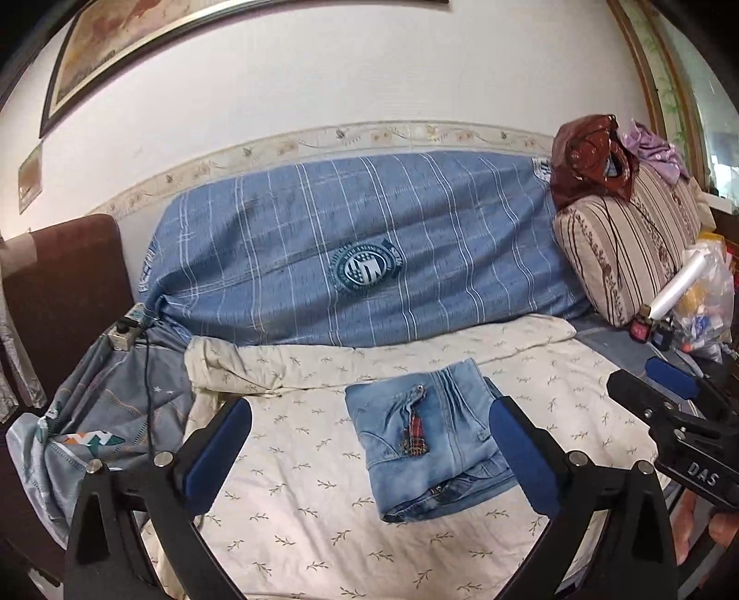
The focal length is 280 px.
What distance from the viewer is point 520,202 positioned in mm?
611

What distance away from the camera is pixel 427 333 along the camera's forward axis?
58.0cm

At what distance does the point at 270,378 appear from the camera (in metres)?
0.519

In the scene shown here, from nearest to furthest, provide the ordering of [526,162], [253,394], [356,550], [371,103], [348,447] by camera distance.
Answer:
[356,550], [348,447], [253,394], [526,162], [371,103]

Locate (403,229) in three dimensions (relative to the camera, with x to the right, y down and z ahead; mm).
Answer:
(79, -195, 605)

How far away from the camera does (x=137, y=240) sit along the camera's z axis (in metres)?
0.748

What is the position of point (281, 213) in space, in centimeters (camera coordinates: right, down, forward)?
(-18.9, -22.9, 57.3)

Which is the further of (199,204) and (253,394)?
(199,204)

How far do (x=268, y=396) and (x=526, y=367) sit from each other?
0.482m

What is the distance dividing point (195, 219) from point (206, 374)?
373 millimetres

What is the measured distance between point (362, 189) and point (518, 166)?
44.3 centimetres

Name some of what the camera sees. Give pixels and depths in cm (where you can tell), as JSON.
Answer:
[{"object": "light blue jeans", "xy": [430, 438], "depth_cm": 30.6}, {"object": "blue striped bolster", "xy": [360, 258], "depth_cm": 59.1}, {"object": "patterned grey-blue cloth", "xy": [93, 424]}, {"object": "cream leaf-print sheet", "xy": [300, 499], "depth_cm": 29.6}, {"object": "striped beige cushion", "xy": [628, 258]}]

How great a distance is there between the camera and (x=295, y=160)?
0.760m

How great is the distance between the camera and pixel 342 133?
747 mm

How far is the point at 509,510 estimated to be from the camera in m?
0.242

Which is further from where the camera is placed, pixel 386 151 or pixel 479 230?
pixel 386 151

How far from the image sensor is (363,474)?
32.7 cm

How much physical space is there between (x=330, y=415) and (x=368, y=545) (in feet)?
0.760
